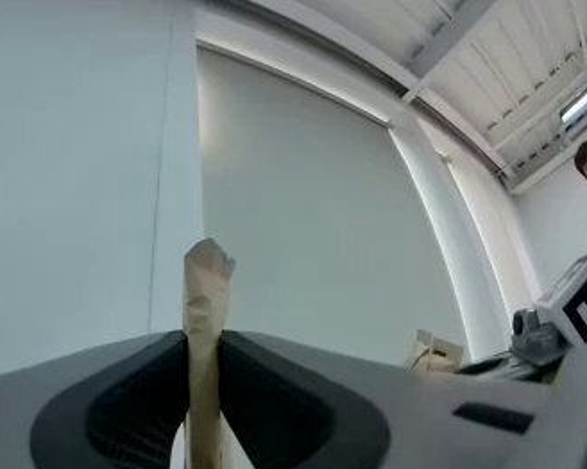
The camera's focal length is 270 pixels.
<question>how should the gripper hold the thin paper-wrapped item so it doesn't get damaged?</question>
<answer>gently, without crushing it</answer>
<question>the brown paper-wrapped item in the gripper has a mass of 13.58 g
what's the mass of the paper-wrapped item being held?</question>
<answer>The paper-wrapped item has a mass of 13.58 g.</answer>
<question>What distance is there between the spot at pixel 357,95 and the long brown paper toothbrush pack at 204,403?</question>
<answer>It's about 205.1 centimeters.</answer>
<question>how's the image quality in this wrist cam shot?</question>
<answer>It's a bit soft and low-res, with dim, cool lighting and wide-angle distortion.</answer>
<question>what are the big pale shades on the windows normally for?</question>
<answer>They block or soften the daylight coming in through the windows.</answer>
